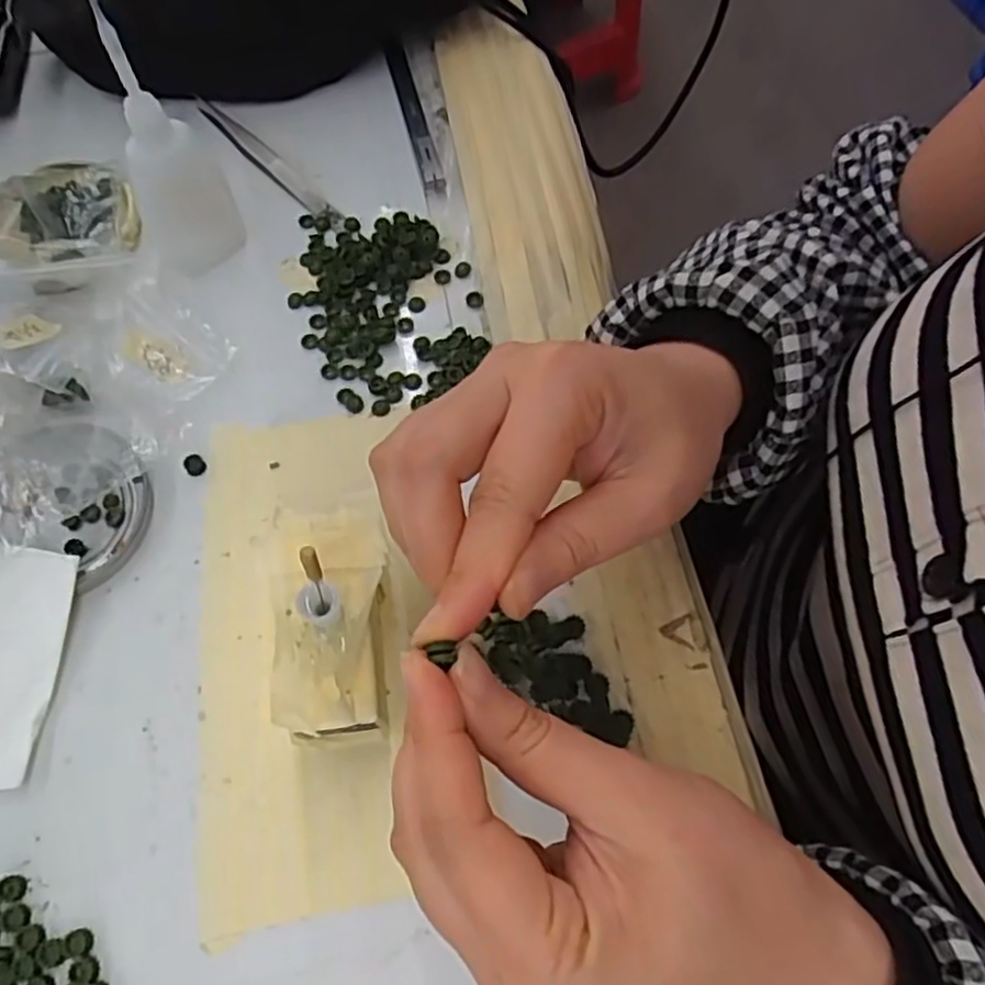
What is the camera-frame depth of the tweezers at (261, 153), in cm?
39.6
